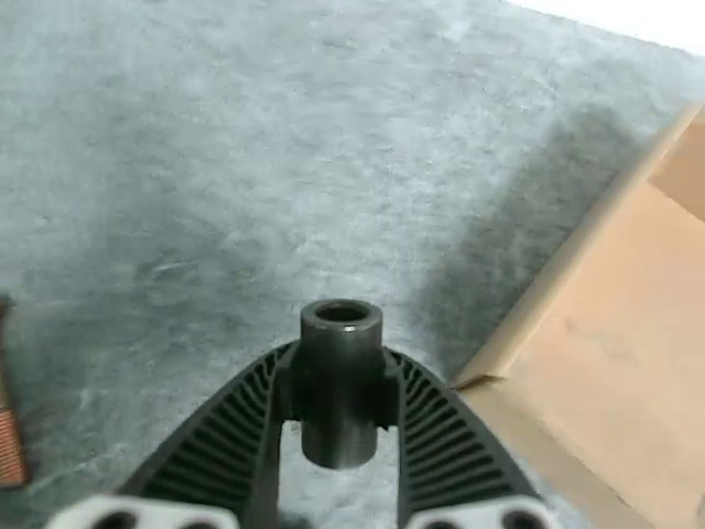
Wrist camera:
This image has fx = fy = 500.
Query: How far is the spot at pixel (603, 97) from me, looking through this camera? No need to be exact.
Result: 266 mm
Query: Out of the spot at pixel (354, 377) and the spot at pixel (20, 100), which is closer in?
Result: The spot at pixel (354, 377)
Query: Tell me how far into the scene the spot at pixel (676, 279) sits, measured from the camera. No need to be exact.
Result: 230 mm
Query: Quick check: how far is the spot at pixel (603, 97) from the spot at pixel (20, 100)? No need to be exact.
Result: 294 mm
Query: Say the depth of the spot at pixel (529, 368). No need to be exact.
Result: 209 mm
Query: What's the distance to the spot at pixel (600, 216) from the camera position? No need to be exact.
Result: 195 mm
Query: Quick one: depth of the spot at pixel (132, 393)? No need to be exact.
Result: 194 mm
